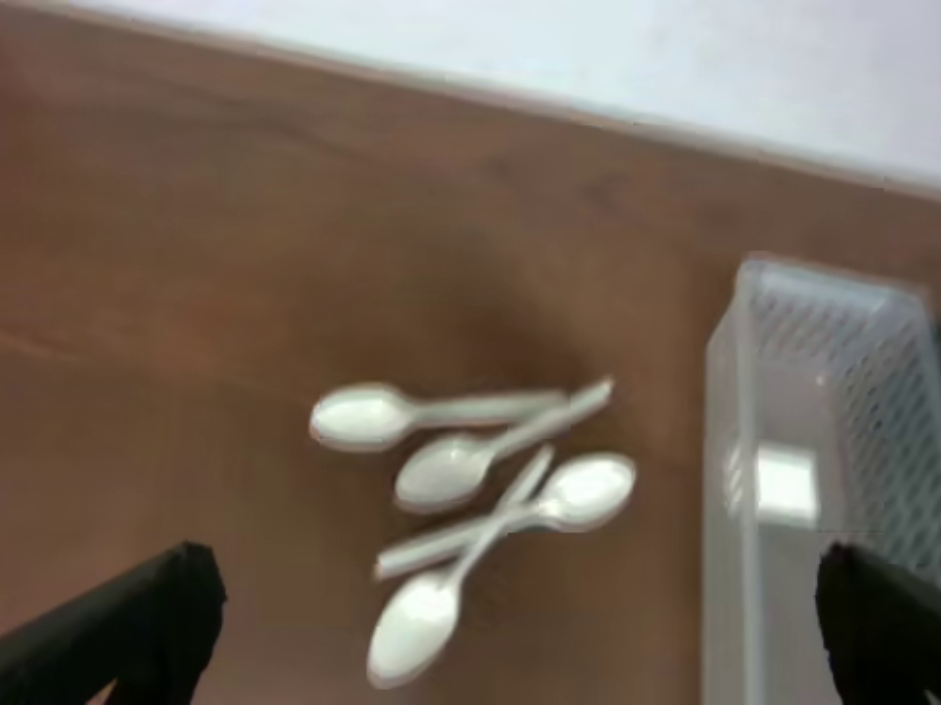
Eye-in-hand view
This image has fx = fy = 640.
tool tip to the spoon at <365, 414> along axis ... 28.4 cm.
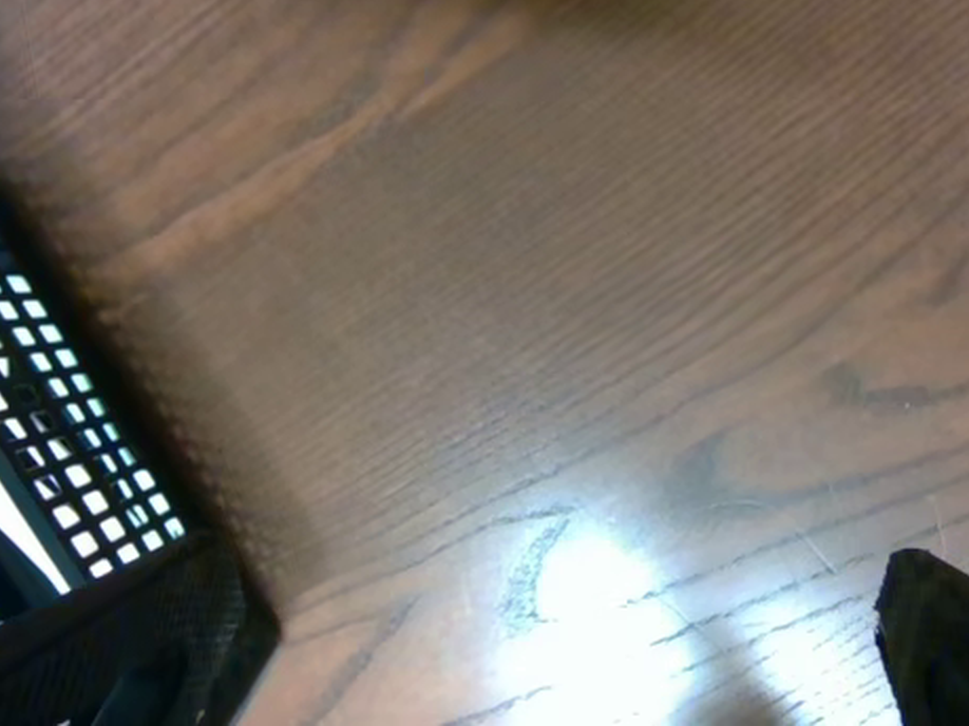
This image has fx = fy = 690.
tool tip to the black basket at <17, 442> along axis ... 13.1 cm.
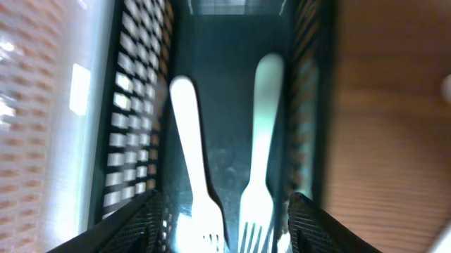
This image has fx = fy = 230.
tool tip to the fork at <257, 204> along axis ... 7.1 cm.
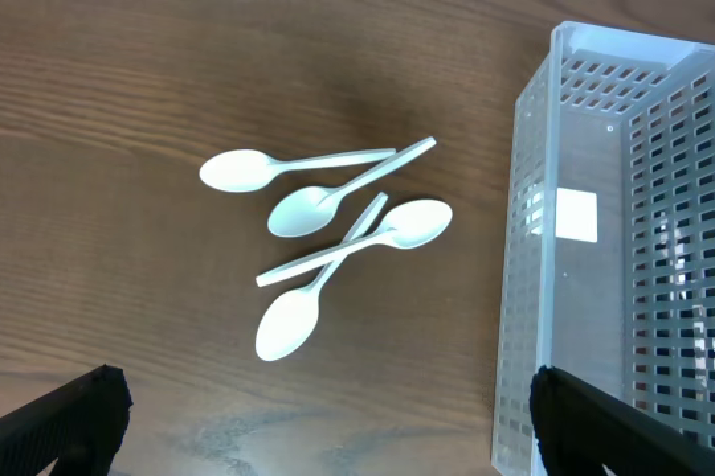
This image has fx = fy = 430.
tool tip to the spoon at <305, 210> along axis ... 25.8 cm.
